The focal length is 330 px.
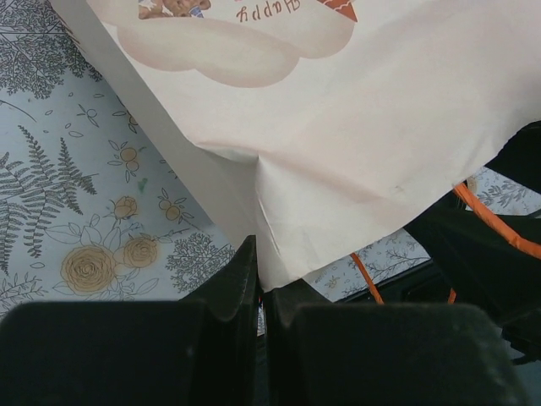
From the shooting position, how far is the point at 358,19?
0.437 ft

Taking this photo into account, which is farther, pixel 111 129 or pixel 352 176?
pixel 111 129

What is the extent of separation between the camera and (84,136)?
0.853 feet

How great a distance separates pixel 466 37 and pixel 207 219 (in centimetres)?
22.7

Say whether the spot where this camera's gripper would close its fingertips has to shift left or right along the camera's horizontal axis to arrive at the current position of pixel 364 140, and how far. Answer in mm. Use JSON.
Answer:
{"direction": "right", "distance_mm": 37}

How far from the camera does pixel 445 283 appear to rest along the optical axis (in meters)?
0.412

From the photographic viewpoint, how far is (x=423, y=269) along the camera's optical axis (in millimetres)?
401

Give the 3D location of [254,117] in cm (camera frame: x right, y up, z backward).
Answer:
(-0.3, 3.1, -11.5)

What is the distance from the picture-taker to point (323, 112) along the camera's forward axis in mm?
120

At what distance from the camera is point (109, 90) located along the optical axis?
26.4 centimetres

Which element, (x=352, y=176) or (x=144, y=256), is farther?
(x=144, y=256)

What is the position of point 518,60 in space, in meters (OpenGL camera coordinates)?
(0.105, 0.060, -0.135)

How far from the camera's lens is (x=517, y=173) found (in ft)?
0.660

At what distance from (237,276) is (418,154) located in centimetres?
7.5

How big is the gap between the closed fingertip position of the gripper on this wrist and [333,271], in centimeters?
22.4

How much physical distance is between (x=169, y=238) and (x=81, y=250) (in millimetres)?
69

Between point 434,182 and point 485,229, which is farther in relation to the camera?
point 485,229

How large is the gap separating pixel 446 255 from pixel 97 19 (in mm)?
195

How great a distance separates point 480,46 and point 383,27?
4.1 cm

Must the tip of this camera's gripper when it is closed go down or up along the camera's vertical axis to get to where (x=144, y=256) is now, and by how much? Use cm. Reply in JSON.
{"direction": "down", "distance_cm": 2.5}

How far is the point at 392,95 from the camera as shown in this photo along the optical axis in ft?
0.406

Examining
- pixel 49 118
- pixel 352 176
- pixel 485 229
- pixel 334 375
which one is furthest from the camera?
pixel 49 118

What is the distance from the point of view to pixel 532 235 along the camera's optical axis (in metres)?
0.130

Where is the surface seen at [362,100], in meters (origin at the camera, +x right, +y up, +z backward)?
(0.036, 0.039, -0.123)

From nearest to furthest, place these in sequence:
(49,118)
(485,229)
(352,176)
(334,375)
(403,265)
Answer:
(334,375) < (352,176) < (485,229) < (49,118) < (403,265)

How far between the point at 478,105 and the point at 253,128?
0.086 metres

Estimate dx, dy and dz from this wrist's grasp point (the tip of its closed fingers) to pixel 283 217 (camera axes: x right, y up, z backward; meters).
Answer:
(0.007, 0.015, 0.053)
